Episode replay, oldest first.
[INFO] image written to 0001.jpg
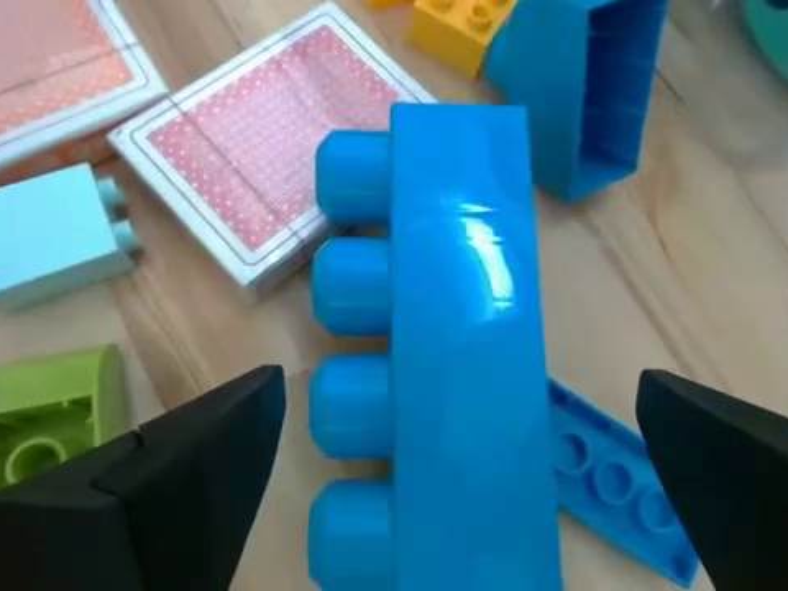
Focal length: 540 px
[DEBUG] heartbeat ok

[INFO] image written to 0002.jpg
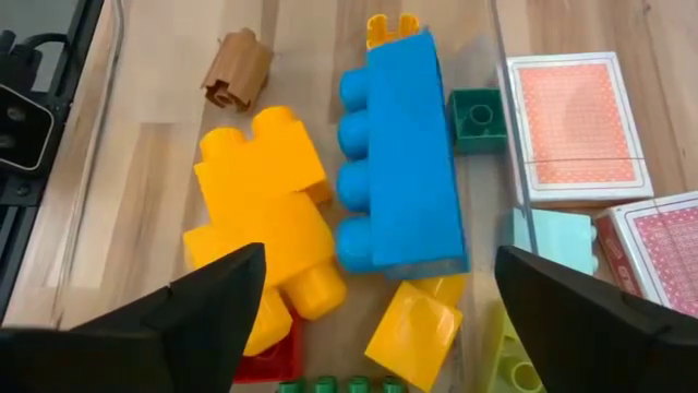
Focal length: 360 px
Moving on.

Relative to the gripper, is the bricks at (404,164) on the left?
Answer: no
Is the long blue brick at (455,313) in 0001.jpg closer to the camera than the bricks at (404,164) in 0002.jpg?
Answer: yes
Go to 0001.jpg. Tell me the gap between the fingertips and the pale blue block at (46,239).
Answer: 13.2 cm
